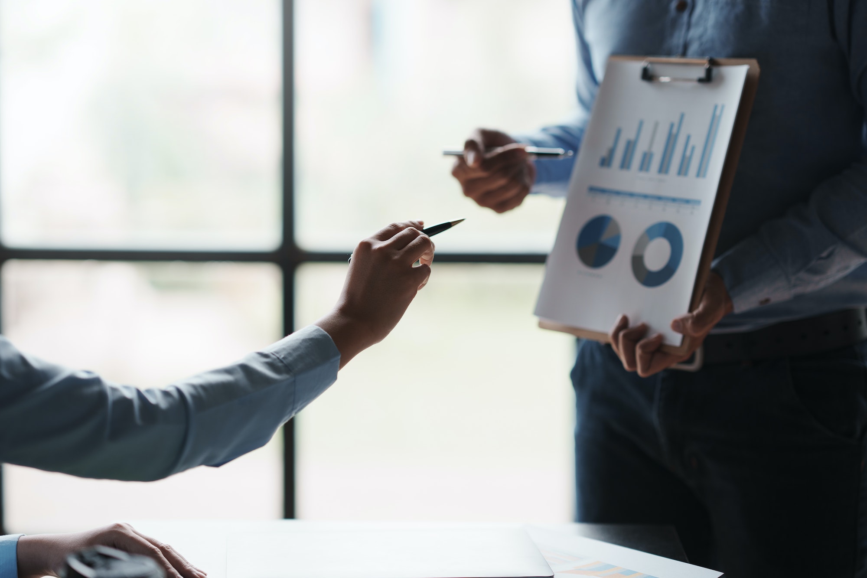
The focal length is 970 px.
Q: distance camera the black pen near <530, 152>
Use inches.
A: 40.9 in
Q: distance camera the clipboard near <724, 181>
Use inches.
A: 36.2 in
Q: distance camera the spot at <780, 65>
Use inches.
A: 38.0 in
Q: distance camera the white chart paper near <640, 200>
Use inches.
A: 38.9 in
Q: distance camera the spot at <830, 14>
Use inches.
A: 37.1 in
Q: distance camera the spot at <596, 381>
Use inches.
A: 42.6 in
